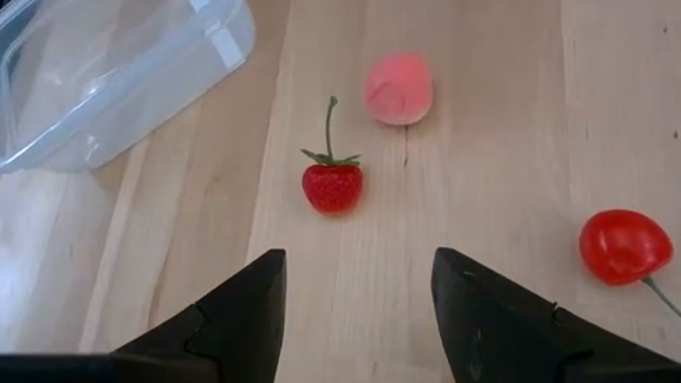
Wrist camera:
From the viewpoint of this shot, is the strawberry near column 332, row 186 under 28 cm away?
Yes.

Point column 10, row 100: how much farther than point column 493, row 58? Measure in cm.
5.3 cm.

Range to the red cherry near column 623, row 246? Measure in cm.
14.9 cm.

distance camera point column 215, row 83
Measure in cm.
26.0 cm.

